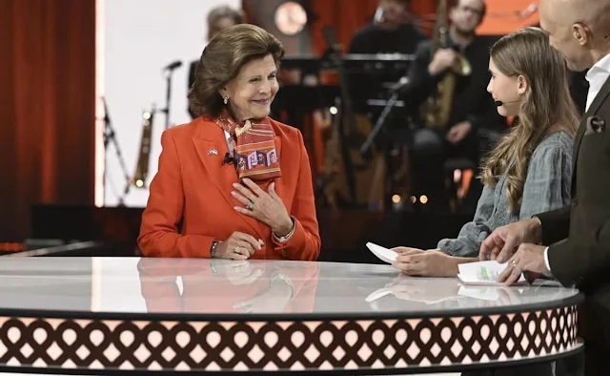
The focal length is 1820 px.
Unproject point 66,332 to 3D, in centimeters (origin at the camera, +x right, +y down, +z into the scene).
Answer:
(-39, 24, 297)

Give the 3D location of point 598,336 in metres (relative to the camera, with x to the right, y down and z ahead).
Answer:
(0.58, 0.29, 3.62)

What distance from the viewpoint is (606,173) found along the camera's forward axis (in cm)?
349

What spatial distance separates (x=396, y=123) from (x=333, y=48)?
745 millimetres

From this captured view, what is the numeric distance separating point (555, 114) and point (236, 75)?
122 cm

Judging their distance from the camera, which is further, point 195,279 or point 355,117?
point 355,117

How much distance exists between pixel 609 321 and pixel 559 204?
681 millimetres

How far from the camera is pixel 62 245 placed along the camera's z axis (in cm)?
1176

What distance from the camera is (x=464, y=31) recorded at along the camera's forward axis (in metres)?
11.8

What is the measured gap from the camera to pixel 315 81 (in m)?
14.0

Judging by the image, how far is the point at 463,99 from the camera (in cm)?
1187

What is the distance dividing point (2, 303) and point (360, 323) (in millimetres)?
626

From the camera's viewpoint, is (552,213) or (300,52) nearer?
(552,213)

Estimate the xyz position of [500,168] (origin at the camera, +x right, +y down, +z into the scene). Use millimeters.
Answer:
(504, -50, 4676)

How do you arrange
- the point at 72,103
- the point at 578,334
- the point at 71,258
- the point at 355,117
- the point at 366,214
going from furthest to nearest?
the point at 72,103 > the point at 355,117 > the point at 366,214 > the point at 71,258 > the point at 578,334

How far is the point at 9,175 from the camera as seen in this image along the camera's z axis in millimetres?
14544

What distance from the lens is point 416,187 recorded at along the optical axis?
1181 centimetres

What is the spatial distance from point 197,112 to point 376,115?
642cm

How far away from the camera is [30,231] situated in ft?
40.4

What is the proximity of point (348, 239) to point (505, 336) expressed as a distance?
24.9 ft

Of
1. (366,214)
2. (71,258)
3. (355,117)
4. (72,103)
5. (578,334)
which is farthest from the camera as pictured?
(72,103)

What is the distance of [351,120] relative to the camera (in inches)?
493
